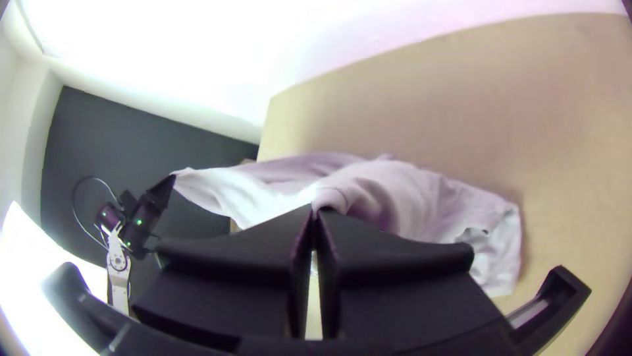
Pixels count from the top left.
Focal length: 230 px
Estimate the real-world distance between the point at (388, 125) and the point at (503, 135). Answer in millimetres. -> Approx. 198 mm
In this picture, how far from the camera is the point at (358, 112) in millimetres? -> Approx. 435 mm
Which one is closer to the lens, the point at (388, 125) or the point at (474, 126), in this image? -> The point at (474, 126)
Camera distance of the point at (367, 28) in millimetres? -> Approx. 399 mm
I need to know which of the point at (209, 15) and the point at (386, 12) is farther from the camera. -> The point at (209, 15)
